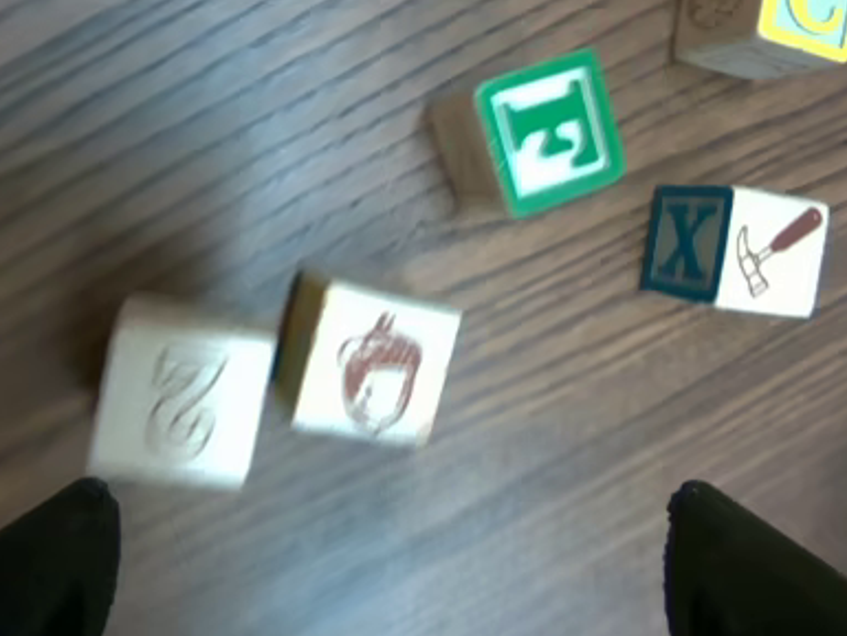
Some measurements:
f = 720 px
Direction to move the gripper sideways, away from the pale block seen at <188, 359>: right.
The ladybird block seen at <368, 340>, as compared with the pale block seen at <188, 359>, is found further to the right in the image.
